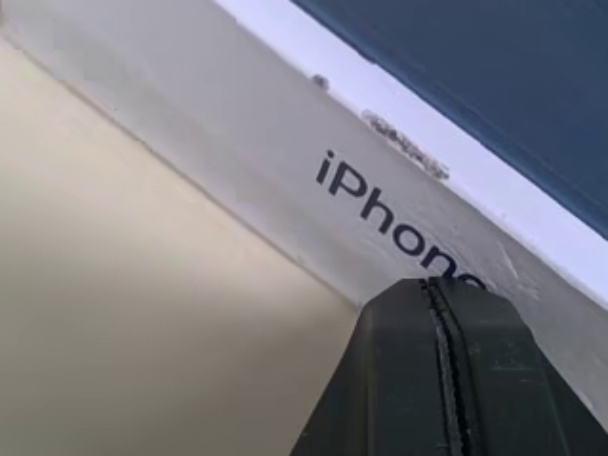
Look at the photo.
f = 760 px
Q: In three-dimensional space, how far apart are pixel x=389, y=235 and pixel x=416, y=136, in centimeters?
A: Just about 1.6 cm.
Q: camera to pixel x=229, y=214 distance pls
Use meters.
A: 0.128 m, roughly.
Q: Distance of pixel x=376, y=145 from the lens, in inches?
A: 3.5 in, roughly.
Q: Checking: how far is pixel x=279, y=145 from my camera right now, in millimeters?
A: About 100 mm.
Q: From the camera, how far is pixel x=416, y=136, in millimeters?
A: About 87 mm.
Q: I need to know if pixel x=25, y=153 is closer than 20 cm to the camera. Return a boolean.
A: True
